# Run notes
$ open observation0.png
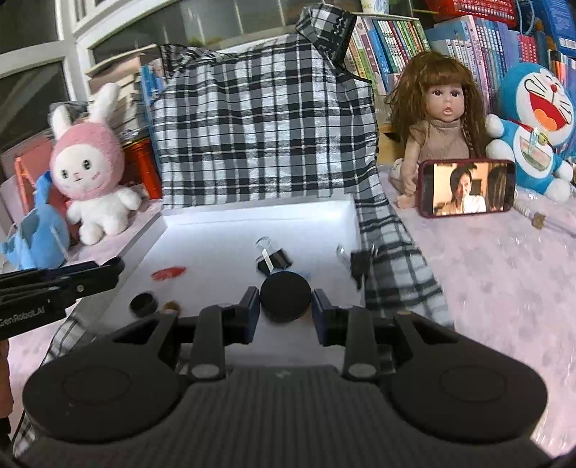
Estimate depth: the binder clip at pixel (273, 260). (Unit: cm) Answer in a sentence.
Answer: In camera coordinates, the binder clip at pixel (273, 260) has a depth of 29.1 centimetres.
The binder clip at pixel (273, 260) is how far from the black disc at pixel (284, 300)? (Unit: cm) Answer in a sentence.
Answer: The black disc at pixel (284, 300) and the binder clip at pixel (273, 260) are 14.7 centimetres apart.
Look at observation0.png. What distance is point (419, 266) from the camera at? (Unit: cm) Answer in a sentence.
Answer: Along the camera's viewing axis, point (419, 266) is 25.2 centimetres out.
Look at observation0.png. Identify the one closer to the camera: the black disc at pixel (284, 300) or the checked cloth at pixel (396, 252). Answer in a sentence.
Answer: Of the black disc at pixel (284, 300) and the checked cloth at pixel (396, 252), the one in front from the camera's view is the black disc.
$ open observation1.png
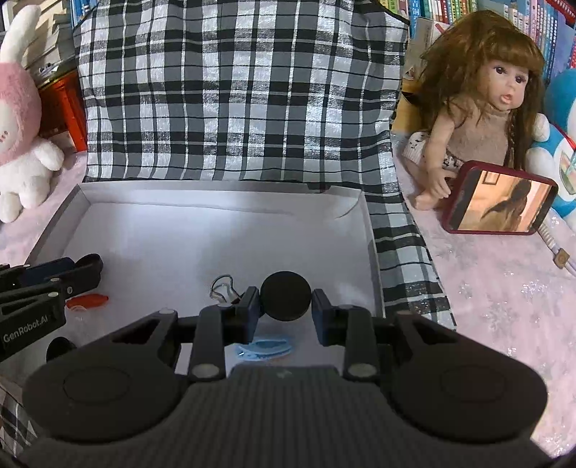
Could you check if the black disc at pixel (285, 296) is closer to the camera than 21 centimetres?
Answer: yes
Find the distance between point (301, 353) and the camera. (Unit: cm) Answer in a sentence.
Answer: The depth of point (301, 353) is 16.5 centimetres.
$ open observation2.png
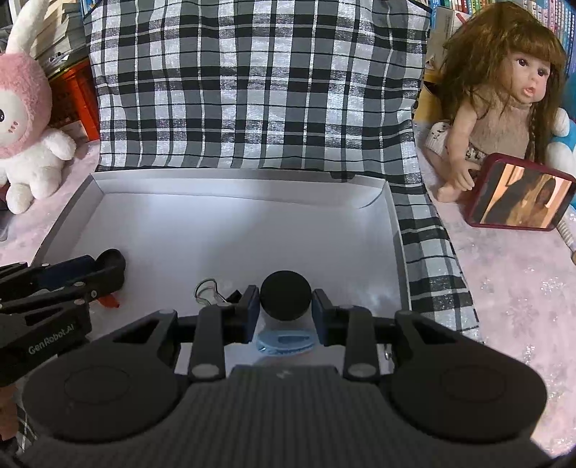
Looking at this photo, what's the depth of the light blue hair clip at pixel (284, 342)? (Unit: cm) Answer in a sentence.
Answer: The z-distance from the camera to the light blue hair clip at pixel (284, 342) is 15.5 centimetres.
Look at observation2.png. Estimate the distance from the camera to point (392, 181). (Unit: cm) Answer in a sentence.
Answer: Point (392, 181) sits 26.1 centimetres from the camera.
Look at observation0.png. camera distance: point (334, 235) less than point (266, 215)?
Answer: yes
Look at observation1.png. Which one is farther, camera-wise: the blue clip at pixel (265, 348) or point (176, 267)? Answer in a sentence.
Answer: Seen from the camera, of the blue clip at pixel (265, 348) and point (176, 267) the further one is point (176, 267).
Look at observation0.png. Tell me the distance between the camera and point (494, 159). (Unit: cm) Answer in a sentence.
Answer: The range from the camera to point (494, 159) is 28.6 centimetres.
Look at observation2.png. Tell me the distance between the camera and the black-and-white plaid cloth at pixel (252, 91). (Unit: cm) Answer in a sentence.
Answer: The estimated depth of the black-and-white plaid cloth at pixel (252, 91) from the camera is 26.2 centimetres.
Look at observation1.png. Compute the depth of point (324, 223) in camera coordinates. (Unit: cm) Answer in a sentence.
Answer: The z-distance from the camera to point (324, 223) is 23.6 centimetres.
